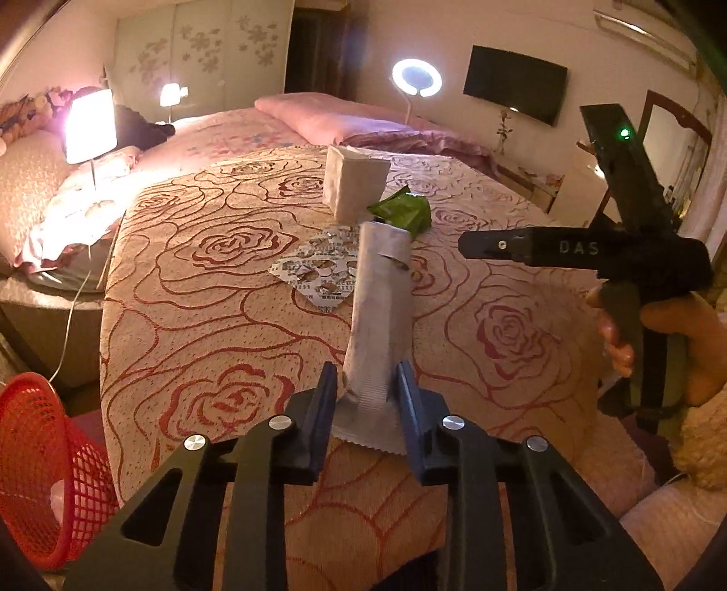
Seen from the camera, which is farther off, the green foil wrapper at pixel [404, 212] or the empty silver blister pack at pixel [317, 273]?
The green foil wrapper
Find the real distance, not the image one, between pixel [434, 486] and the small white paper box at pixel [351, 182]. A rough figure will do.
About 22 cm
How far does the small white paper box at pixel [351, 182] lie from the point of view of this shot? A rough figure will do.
About 22 cm
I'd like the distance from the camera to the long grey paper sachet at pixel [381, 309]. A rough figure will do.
About 14 cm
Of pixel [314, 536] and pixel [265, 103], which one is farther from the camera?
Pixel [265, 103]
